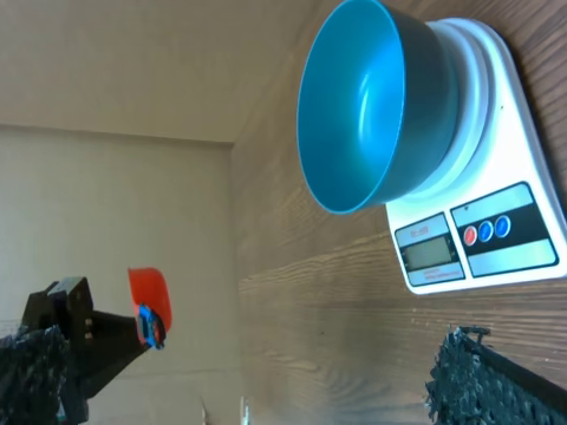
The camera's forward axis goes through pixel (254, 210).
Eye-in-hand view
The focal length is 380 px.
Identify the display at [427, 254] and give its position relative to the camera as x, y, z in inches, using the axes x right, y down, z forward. [6.0, 1.5, 13.2]
